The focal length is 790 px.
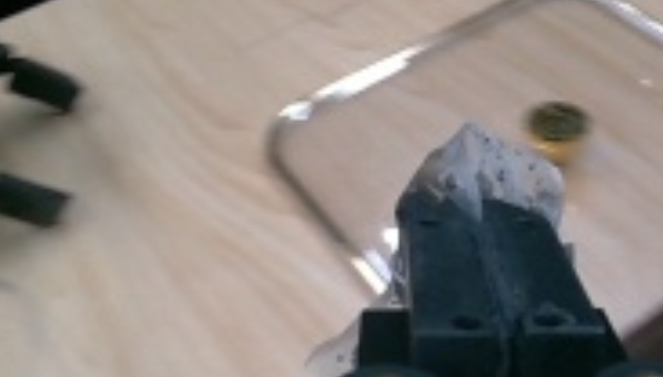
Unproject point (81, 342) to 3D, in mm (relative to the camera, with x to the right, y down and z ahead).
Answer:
(-117, 73, 381)

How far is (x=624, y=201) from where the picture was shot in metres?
0.388

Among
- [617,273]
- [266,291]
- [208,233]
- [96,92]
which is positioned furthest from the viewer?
[96,92]

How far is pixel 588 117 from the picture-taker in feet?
1.285

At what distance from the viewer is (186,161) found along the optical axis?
1.507ft

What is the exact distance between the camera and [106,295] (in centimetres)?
39.9

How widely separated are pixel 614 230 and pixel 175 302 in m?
0.217

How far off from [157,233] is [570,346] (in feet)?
1.192

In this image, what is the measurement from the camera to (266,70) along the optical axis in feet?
1.664

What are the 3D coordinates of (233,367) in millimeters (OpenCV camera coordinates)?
(-43, 81, 358)

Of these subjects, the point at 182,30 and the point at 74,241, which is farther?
the point at 182,30

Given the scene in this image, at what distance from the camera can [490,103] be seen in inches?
17.87

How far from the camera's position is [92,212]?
0.441 m

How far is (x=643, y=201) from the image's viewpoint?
386 millimetres

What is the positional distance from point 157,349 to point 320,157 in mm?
138

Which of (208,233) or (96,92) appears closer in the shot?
(208,233)

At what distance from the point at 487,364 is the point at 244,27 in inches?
19.13
